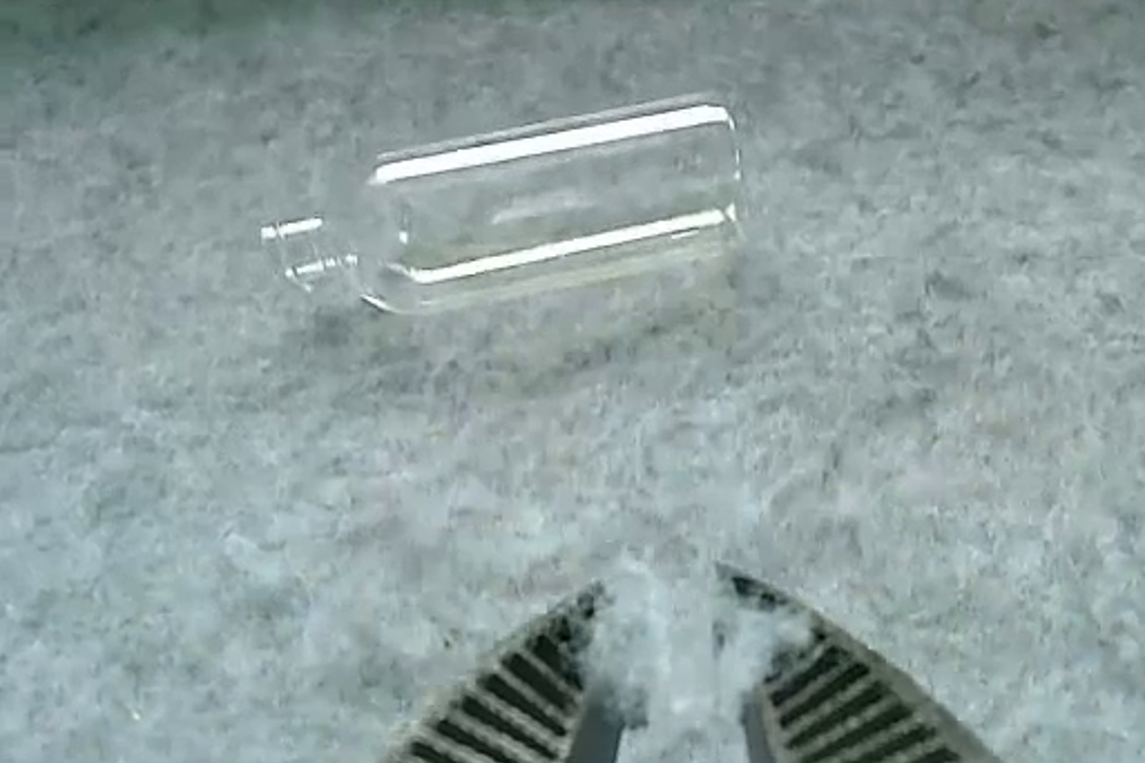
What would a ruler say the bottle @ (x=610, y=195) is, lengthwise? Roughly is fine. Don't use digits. thirteen centimetres
